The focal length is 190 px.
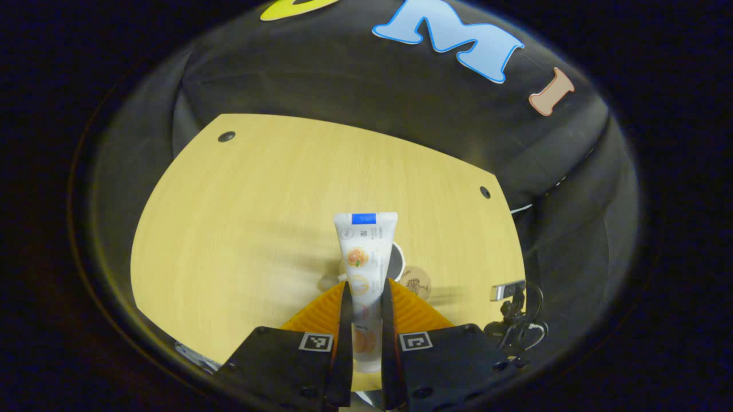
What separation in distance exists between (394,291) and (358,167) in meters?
0.423

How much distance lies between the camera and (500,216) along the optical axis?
22.73 inches

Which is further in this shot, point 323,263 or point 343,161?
point 343,161

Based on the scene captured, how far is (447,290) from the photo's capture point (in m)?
0.357

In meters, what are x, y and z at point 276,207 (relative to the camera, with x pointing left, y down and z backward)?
(0.193, -0.002, -0.359)

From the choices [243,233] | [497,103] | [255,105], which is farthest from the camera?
[255,105]

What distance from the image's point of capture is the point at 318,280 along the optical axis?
0.993 feet

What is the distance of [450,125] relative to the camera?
54.1cm

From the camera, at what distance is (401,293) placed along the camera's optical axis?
122 mm

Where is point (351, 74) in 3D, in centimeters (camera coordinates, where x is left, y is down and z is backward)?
(4.7, -47.0, -41.3)

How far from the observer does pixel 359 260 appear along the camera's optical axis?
0.387 ft

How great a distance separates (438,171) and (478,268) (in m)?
0.392

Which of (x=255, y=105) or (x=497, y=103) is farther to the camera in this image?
(x=255, y=105)

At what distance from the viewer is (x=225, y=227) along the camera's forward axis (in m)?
0.295

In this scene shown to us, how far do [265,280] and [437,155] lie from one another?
724mm

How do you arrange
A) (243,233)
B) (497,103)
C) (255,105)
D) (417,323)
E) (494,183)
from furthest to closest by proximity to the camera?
(494,183)
(255,105)
(497,103)
(243,233)
(417,323)

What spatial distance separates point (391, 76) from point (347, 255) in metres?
0.578

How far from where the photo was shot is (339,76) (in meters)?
0.423

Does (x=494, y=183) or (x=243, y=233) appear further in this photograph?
(x=494, y=183)

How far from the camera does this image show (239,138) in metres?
0.435

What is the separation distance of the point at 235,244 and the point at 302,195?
0.633 feet

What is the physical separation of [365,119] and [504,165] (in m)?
0.655

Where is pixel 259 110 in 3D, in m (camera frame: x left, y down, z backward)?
(0.424, -0.442, -0.529)
